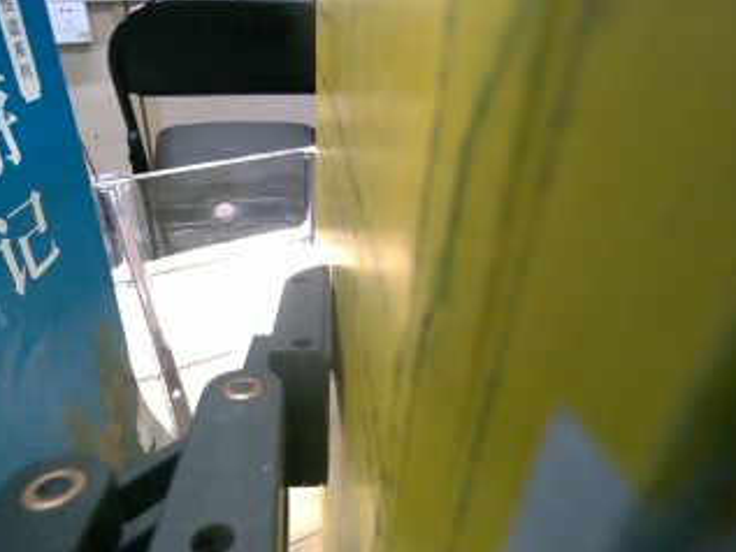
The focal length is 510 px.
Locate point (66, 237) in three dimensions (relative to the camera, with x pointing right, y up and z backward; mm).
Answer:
(-96, 12, -152)

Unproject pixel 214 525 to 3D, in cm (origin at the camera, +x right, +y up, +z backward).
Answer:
(-1.8, -2.9, -5.7)

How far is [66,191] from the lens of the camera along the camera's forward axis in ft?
0.494

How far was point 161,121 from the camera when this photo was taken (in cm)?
117.0

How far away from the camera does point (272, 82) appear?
857 mm

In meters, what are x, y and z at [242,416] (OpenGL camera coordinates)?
(-0.019, -0.021, -0.074)

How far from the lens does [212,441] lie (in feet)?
0.224

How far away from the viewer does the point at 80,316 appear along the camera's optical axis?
0.162m

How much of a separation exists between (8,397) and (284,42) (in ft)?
2.635

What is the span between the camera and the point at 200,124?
47.26 inches

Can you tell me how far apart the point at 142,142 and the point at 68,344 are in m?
0.906

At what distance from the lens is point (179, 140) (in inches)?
44.46

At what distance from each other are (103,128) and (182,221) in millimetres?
1263

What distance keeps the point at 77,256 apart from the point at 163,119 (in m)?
1.148

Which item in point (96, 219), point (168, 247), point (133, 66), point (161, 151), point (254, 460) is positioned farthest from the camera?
point (161, 151)

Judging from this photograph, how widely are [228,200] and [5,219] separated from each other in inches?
3.55

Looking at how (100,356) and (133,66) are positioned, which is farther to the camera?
(133,66)

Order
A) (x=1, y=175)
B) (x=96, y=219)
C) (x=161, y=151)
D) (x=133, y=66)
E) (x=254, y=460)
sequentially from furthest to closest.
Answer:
(x=161, y=151) → (x=133, y=66) → (x=96, y=219) → (x=1, y=175) → (x=254, y=460)

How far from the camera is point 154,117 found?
114.9cm

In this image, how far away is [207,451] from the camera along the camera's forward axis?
67mm

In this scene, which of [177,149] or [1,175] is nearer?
[1,175]

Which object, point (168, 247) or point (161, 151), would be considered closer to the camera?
point (168, 247)

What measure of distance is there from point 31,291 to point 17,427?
0.121 ft
